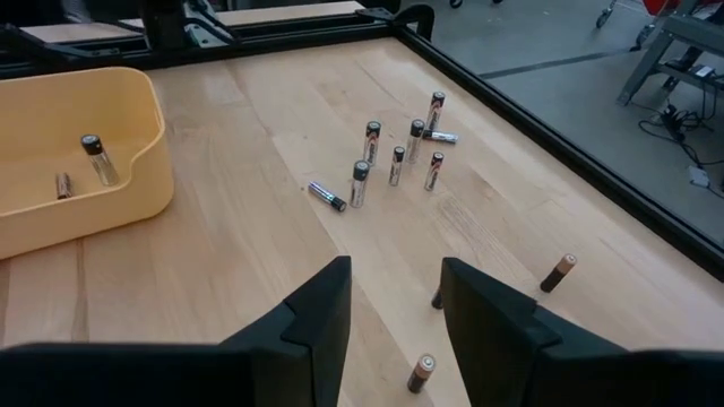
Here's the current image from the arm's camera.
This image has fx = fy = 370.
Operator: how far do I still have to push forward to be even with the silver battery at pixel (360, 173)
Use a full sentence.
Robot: Ignoring sideways offset, the silver battery at pixel (360, 173) is ahead of the fingertips along the gripper's pointing direction by 21.7 cm.
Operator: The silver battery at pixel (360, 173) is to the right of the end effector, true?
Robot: No
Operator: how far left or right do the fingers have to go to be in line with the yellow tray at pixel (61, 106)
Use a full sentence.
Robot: The sideways correction needed to align the end effector with the yellow tray at pixel (61, 106) is 29.1 cm left.
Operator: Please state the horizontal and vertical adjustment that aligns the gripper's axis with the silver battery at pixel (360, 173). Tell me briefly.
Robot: Shift 1.5 cm left and 3.3 cm down.
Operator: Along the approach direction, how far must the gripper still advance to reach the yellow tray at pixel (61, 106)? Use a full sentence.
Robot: Along the tool axis, the yellow tray at pixel (61, 106) sits beyond the tool tip by 25.0 cm.
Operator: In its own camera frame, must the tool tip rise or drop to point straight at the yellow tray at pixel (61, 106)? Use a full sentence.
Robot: In the gripper's camera frame, the direction toward the yellow tray at pixel (61, 106) is up.
